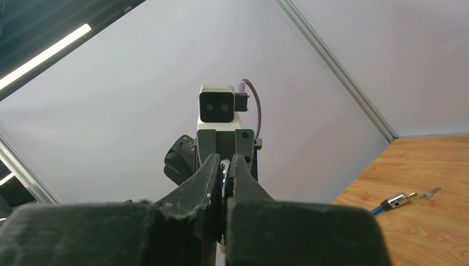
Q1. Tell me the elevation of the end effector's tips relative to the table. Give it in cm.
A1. Around 40.6 cm

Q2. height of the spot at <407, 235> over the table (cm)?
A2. Around 0.0 cm

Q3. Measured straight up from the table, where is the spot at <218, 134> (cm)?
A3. Around 41.9 cm

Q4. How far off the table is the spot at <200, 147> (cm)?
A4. Around 42.1 cm

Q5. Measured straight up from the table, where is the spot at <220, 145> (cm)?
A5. Around 40.8 cm

